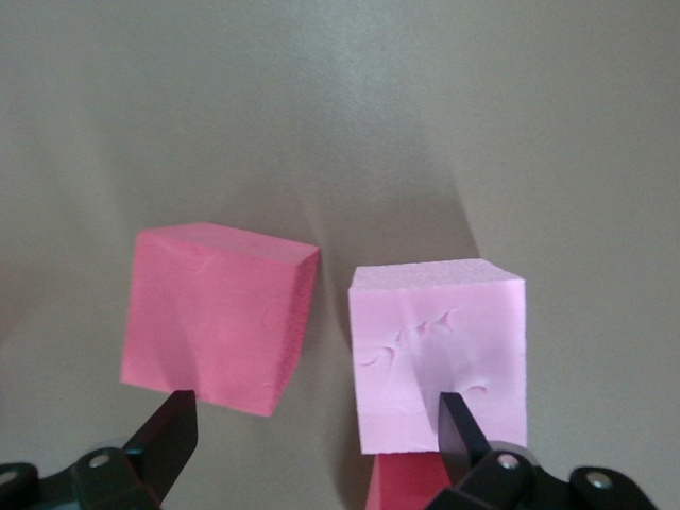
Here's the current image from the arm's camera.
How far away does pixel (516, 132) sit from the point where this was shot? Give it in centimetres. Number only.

18.7

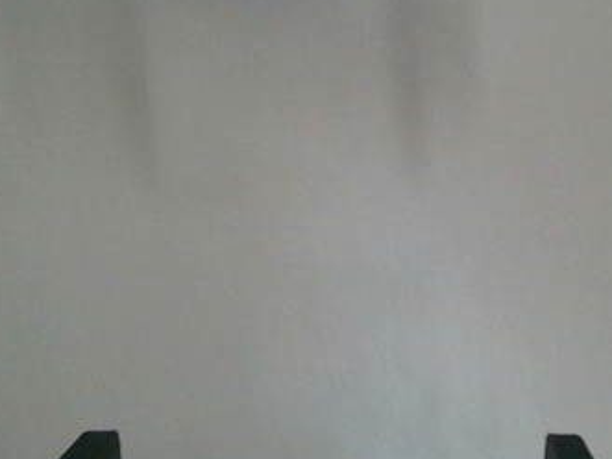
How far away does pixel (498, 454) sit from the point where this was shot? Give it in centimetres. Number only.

28.4

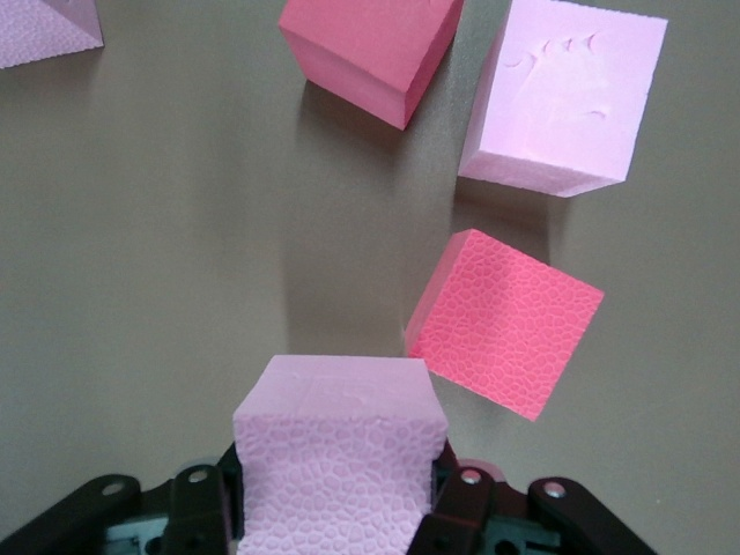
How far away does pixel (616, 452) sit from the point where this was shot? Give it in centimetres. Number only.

24.4

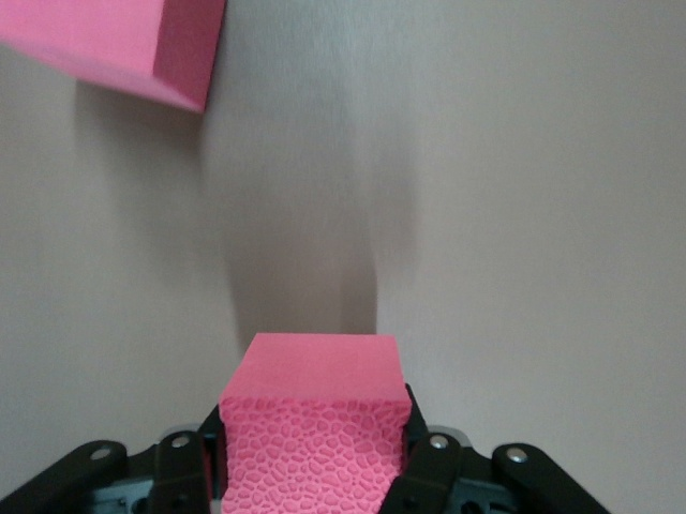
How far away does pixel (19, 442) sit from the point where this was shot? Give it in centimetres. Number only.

21.3

